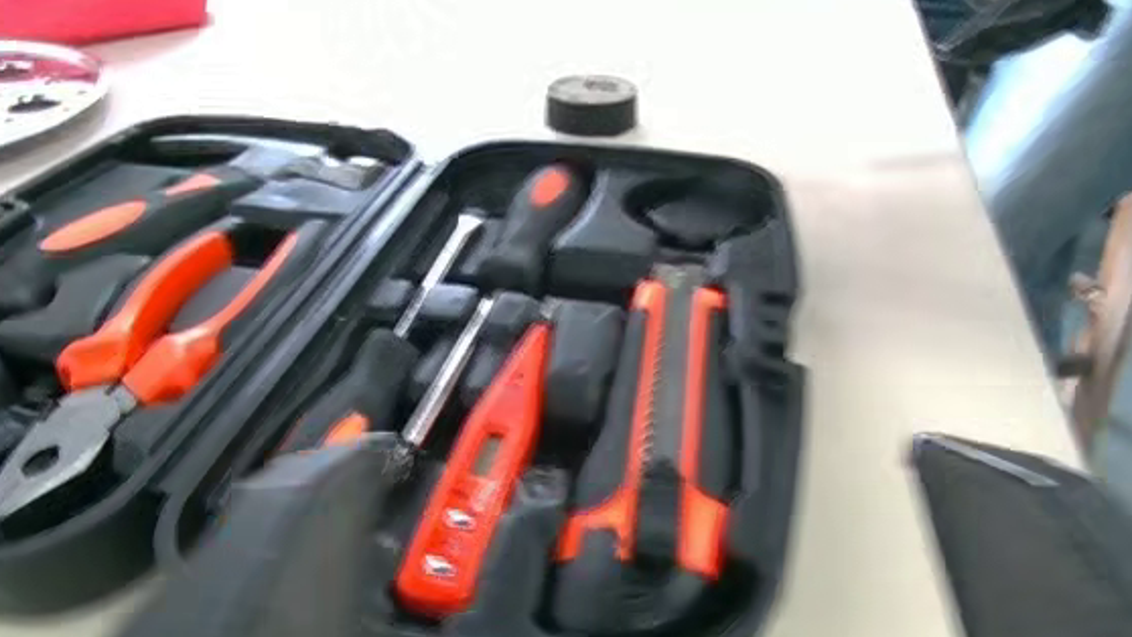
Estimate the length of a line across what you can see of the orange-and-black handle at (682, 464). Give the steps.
Actual size: about 3.6 cm
Edge pixels: (597, 439), (731, 479)
Size in pixels = sqrt((731 - 597)^2 + (479 - 439)^2) = 140 px
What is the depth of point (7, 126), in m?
0.379
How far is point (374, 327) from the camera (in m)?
0.249
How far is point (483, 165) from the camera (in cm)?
32.3
